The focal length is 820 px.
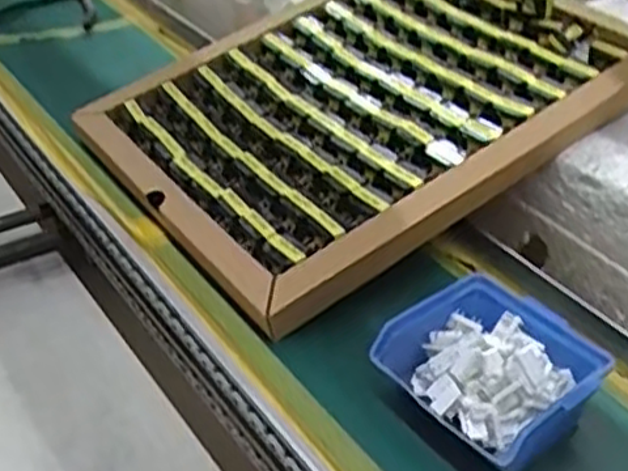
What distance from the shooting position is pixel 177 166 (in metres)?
0.610

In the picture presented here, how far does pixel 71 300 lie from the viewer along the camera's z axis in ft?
2.374

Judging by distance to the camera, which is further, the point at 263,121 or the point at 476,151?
the point at 263,121

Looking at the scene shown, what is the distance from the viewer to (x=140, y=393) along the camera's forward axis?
2.064 feet

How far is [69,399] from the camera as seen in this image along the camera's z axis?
0.626 meters

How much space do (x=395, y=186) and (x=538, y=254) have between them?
162 mm

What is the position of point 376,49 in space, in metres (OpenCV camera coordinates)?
(0.054, -0.161, 0.707)

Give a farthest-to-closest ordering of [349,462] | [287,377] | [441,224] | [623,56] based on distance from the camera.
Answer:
[623,56] → [441,224] → [287,377] → [349,462]

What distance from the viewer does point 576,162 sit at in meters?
0.590

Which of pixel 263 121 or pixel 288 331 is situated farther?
pixel 263 121

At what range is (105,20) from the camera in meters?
0.970

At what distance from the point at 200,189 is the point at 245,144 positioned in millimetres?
72

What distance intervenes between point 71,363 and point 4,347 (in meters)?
0.055

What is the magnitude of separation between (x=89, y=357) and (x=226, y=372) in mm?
197

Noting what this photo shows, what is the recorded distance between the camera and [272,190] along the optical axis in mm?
574

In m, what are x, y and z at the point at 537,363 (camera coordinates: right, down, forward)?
(0.123, 0.071, 0.454)

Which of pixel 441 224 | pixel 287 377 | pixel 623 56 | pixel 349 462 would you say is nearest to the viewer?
pixel 349 462

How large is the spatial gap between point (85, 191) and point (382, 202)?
238mm

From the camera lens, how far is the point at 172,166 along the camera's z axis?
0.610 m

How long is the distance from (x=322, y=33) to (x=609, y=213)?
0.994 ft

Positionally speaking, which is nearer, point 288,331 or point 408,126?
point 288,331

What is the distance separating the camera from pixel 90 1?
0.956 meters

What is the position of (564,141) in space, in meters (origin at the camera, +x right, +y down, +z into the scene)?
(0.184, -0.069, 0.599)
